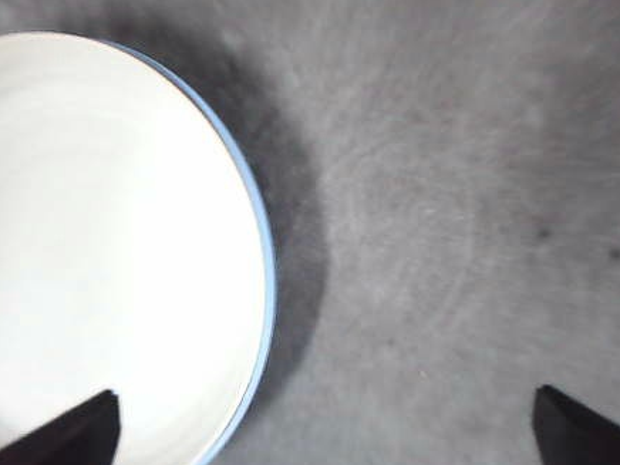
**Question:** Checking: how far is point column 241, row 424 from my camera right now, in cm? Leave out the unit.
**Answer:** 27.6

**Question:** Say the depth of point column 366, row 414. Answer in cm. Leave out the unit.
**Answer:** 25.1

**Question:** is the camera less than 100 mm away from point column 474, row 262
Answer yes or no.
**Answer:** no

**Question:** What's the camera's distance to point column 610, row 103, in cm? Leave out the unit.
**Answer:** 21.3

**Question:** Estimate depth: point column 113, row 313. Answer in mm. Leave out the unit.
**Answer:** 292

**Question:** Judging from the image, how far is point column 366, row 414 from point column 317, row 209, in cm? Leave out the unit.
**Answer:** 8.4

